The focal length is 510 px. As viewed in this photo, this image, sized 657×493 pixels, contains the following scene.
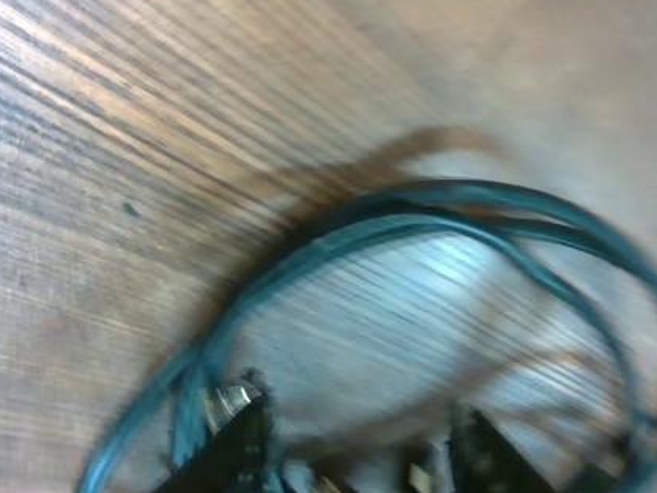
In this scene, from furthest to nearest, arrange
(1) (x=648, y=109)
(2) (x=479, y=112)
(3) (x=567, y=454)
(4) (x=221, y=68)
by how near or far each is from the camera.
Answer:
(3) (x=567, y=454) → (1) (x=648, y=109) → (2) (x=479, y=112) → (4) (x=221, y=68)

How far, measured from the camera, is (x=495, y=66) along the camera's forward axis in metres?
0.128

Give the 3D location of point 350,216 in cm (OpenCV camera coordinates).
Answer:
(0.6, -0.8, 13.1)

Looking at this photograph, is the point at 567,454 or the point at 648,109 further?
the point at 567,454

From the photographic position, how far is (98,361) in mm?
123

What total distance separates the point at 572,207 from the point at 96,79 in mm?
137

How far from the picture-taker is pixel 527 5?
124 millimetres

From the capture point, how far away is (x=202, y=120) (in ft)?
0.358

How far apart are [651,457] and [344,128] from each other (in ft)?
0.809

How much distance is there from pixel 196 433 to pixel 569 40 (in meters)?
0.144

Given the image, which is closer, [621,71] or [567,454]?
[621,71]

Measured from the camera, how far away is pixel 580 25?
0.132m

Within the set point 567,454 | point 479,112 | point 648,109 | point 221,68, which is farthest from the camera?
point 567,454

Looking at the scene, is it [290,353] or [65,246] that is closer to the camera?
[65,246]

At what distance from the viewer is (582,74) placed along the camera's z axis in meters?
0.139

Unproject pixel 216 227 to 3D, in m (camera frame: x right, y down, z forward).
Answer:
(-0.025, -0.004, 0.120)

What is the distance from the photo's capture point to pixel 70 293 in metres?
0.114

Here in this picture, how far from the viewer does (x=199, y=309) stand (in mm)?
127

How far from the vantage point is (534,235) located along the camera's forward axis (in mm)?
157

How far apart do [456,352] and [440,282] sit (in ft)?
0.097

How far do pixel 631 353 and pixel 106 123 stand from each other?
0.213 meters

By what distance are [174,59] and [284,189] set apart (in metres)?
0.036

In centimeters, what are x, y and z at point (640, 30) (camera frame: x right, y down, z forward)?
(9.0, -6.3, 14.0)
